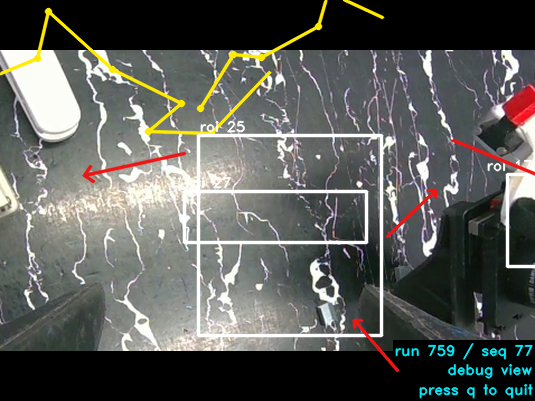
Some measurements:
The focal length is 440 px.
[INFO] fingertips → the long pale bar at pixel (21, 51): 213mm
